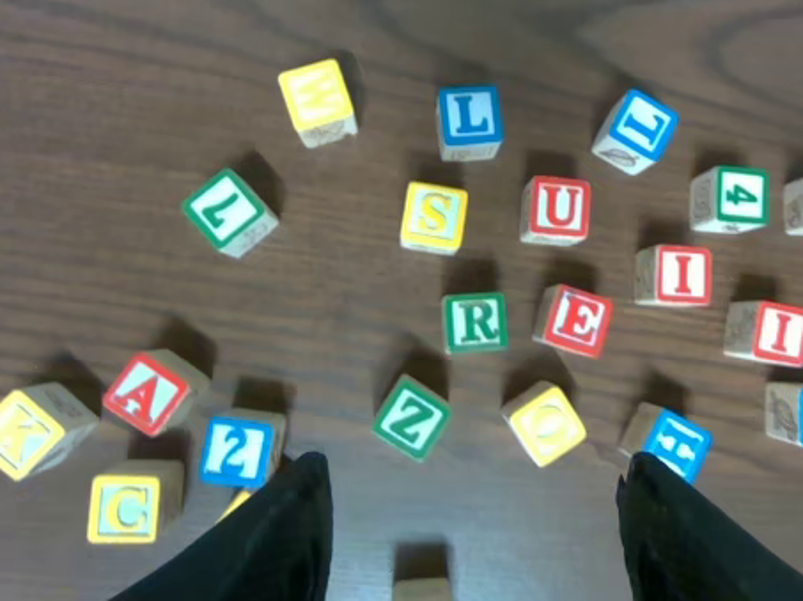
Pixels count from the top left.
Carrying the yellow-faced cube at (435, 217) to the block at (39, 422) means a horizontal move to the left in the frame.
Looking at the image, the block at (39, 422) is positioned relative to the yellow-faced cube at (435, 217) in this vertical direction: down.
